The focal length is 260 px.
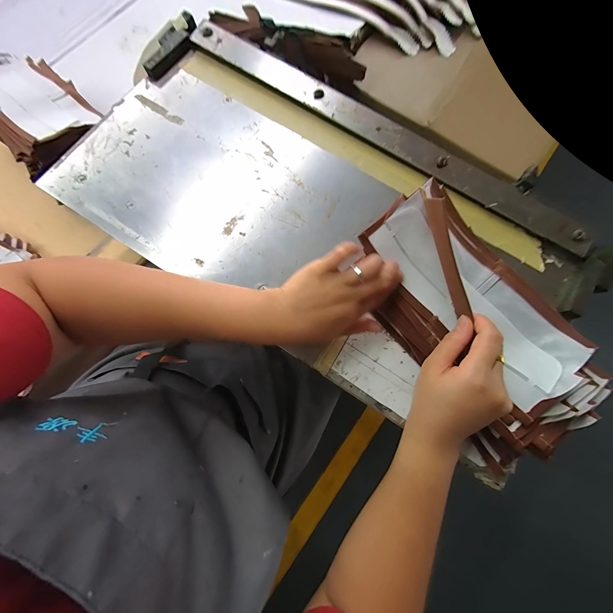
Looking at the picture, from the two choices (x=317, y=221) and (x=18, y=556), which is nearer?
(x=18, y=556)

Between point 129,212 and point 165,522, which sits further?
point 129,212

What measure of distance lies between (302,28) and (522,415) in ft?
2.28

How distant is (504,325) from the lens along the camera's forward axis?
262mm

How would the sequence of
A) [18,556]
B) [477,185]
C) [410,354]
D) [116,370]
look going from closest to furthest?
[18,556], [410,354], [477,185], [116,370]

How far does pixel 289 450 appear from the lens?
41.9 cm

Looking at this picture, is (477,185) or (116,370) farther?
(116,370)

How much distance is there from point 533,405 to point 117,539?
0.32 metres

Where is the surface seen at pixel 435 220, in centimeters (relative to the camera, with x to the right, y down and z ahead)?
(10.3, -6.8, 20.8)

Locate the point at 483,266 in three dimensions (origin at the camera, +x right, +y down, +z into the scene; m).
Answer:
(0.186, -0.043, 0.276)

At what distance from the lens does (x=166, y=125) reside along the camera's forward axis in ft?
1.15

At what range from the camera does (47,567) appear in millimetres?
106

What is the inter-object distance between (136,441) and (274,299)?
0.481ft

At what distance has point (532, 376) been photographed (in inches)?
9.65

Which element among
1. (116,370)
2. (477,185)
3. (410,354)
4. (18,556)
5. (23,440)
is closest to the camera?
(18,556)

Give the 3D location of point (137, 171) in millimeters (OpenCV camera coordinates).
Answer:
(-215, -171, 333)

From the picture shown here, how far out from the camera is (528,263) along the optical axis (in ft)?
1.02

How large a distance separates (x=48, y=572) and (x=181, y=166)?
1.216 feet

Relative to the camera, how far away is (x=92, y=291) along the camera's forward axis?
8.37 inches

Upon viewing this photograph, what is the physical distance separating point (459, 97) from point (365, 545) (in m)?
0.75

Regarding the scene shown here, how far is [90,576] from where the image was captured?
113 mm

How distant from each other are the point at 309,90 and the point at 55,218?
1.644 ft

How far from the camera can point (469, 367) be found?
0.21m
